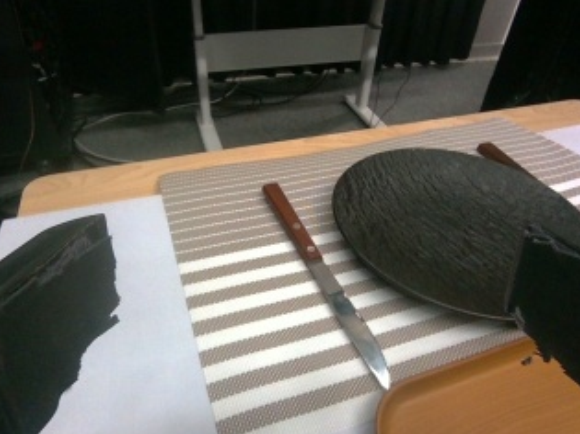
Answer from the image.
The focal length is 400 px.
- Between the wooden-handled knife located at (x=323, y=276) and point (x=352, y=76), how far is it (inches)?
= 91.4
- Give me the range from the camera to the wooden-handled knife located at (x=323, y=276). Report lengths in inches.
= 11.6
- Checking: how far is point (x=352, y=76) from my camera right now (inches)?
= 95.0
